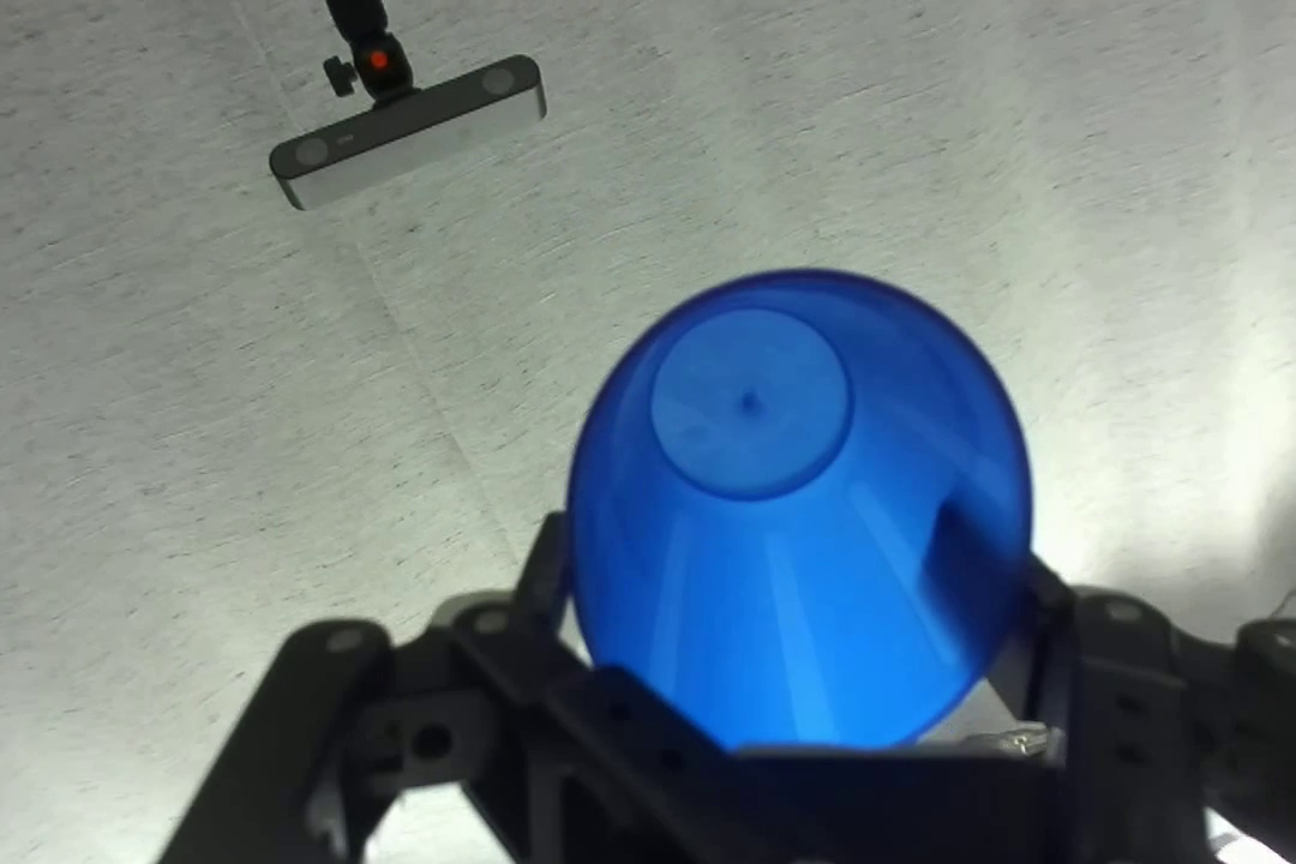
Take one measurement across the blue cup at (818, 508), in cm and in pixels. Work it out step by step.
True size ≈ 7.4 cm
Endpoints: (568, 511), (1031, 507)
Size in the image = √((1031 - 568)² + (511 - 507)²) = 463 px
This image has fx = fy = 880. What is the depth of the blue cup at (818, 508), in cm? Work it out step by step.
Distance from the camera = focal length · true size / size in the image = 880 · 7.4 / 463 = 14.1 cm
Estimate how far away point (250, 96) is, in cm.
86.0
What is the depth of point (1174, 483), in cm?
126.0
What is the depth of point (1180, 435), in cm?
122.0
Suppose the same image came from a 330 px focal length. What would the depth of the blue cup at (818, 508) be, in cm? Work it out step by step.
Distance from the camera = focal length · true size / size in the image = 330 · 7.4 / 463 = 5.3 cm
